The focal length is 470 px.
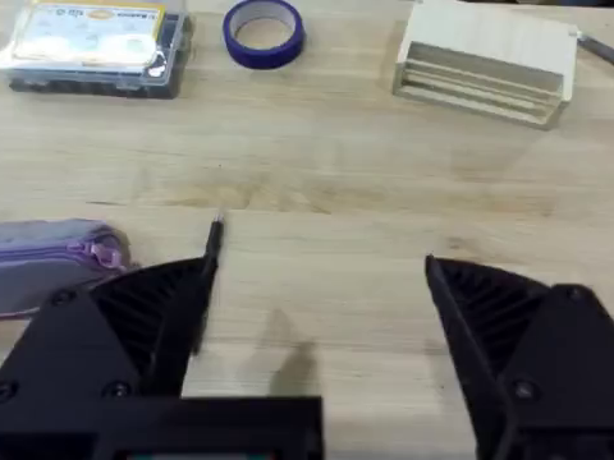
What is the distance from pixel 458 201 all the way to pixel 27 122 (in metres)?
0.484

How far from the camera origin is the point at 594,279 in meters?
0.445

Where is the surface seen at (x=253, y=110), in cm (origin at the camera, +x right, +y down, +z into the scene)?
(-6.0, -13.7, 53.3)

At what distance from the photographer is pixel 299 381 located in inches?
16.35

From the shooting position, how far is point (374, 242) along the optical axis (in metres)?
0.466

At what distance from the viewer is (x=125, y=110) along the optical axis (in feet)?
1.759

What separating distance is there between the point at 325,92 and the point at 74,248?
1.037 ft

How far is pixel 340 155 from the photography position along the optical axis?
1.663 ft

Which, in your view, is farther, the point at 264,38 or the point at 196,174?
the point at 264,38

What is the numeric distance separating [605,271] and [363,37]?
37.7cm

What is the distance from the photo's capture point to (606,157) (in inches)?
19.66

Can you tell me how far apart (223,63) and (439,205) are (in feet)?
1.004

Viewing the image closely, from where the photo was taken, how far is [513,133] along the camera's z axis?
1.687 ft

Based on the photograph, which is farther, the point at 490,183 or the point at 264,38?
the point at 264,38

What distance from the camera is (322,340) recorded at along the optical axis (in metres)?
0.429

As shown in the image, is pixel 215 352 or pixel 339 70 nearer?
pixel 215 352

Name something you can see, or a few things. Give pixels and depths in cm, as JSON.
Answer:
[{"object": "pen", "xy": [215, 237], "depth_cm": 46.2}]

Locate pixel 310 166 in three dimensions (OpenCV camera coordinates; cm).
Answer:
(0.4, -6.8, 50.2)
